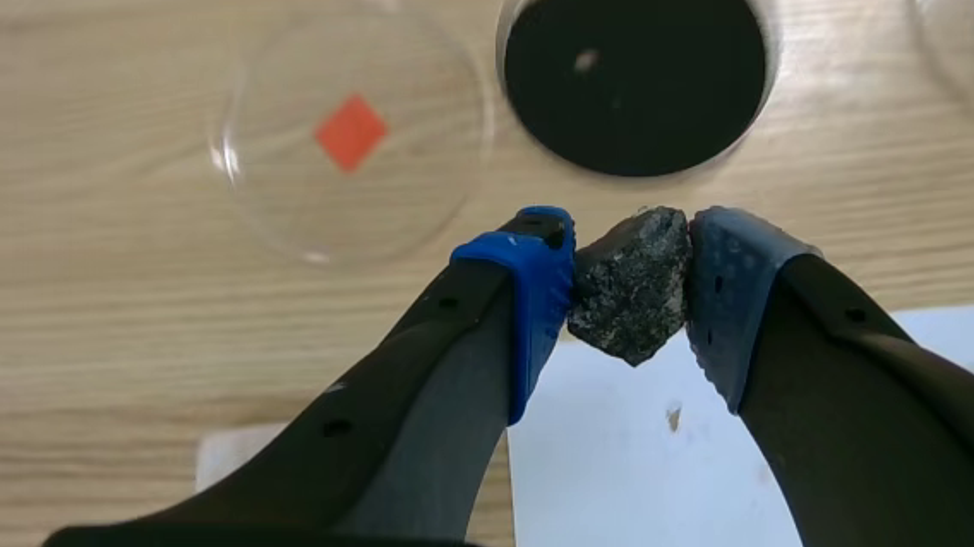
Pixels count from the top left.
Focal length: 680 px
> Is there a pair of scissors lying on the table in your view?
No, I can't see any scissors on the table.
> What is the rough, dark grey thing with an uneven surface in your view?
It looks like a lump of rock or mineral.
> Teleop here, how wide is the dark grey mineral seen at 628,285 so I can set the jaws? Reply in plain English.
23 millimeters, roughly.
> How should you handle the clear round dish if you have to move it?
Grip it gently and keep it level.
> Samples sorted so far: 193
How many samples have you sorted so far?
I have sorted 193 samples so far.
